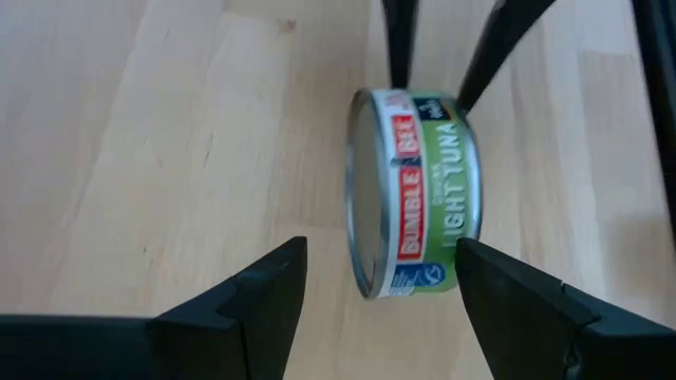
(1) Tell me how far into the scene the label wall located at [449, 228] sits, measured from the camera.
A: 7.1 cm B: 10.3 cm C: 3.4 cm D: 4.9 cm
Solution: B
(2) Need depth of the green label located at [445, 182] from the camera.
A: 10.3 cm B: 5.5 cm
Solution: A
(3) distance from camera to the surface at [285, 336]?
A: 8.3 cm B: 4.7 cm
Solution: A
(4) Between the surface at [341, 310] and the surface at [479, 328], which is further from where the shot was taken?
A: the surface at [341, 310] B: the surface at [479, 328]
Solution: A
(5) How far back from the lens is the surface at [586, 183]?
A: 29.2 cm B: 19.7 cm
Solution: B
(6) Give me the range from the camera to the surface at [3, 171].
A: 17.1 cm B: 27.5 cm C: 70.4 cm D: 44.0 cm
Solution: A
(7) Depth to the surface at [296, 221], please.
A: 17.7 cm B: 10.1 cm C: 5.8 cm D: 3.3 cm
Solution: A
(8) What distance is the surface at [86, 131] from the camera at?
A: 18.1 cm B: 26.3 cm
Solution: A
